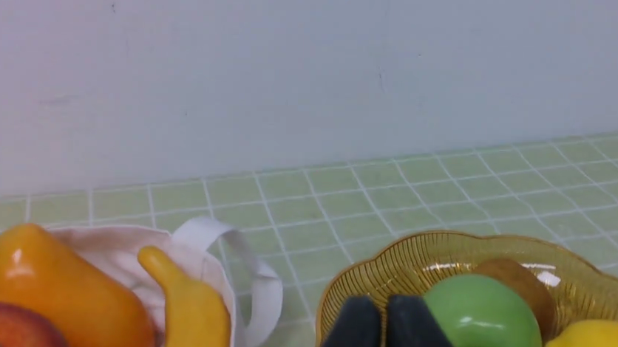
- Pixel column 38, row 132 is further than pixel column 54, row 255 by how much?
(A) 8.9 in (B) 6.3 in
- (A)
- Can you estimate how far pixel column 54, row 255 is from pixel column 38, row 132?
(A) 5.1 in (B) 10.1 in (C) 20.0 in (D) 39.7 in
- (B)
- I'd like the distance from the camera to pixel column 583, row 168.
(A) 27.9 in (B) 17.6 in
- (A)
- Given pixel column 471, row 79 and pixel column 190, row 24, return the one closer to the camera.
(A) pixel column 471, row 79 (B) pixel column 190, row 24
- (B)
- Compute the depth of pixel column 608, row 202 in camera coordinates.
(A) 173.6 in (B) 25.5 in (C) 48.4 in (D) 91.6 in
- (B)
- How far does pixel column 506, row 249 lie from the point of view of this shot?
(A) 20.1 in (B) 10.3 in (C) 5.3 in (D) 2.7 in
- (A)
